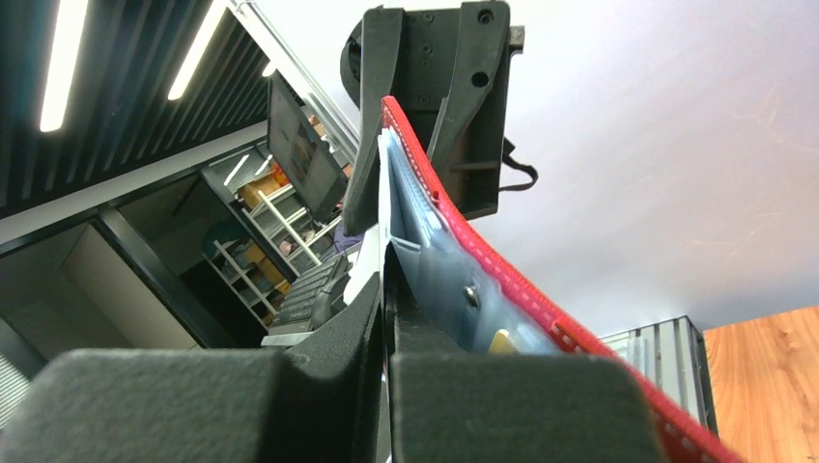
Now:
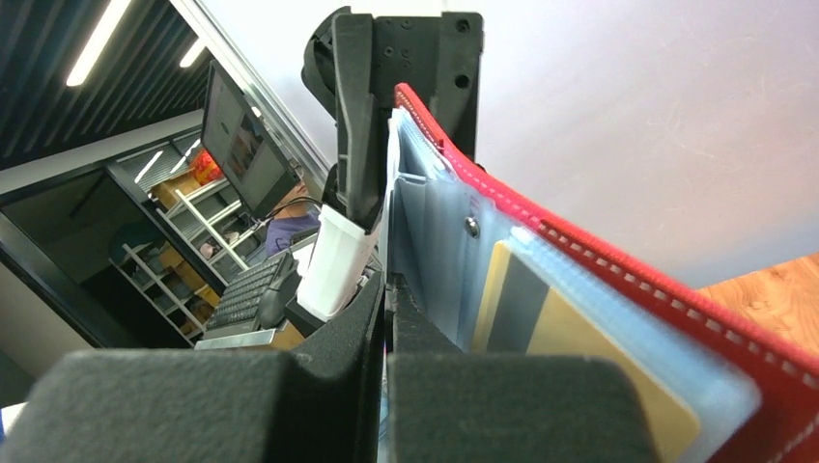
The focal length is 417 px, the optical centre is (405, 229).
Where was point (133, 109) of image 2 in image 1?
[223, 117]
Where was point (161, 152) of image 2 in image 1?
[247, 156]
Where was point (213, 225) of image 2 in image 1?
[292, 223]
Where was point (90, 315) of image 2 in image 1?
[186, 305]
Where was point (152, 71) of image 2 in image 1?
[238, 82]
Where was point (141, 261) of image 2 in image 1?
[229, 257]
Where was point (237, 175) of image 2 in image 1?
[298, 179]
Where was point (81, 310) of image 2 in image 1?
[179, 299]
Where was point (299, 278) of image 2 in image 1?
[347, 281]
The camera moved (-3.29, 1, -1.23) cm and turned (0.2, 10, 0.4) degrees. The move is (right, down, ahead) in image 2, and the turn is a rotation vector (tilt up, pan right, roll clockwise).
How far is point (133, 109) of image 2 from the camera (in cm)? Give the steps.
Match in image 1: (223, 117)
Lens distortion: small
Without the rotation = (223, 117) rotated by (-0.2, -10, -0.4) degrees = (128, 109)
Shift in x = 128 - 133 = -5 px, too small to triangulate
Depth ~ 390.4 cm
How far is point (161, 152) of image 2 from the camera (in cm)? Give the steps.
Match in image 1: (247, 156)
Lens distortion: small
Without the rotation = (247, 156) rotated by (-0.2, -10, -0.4) degrees = (156, 153)
Shift in x = 156 - 161 = -5 px, too small to triangulate
Depth ~ 438.1 cm
